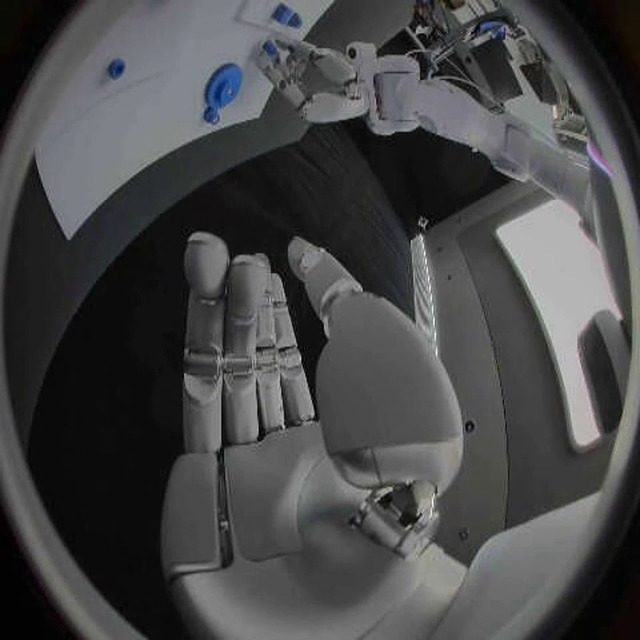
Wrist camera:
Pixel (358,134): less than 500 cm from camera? yes
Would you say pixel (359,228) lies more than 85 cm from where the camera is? yes
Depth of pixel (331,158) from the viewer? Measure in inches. 56 in
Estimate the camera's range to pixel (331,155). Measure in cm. 143 cm
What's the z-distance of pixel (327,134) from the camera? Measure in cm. 149 cm
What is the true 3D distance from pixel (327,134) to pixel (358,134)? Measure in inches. 38 in
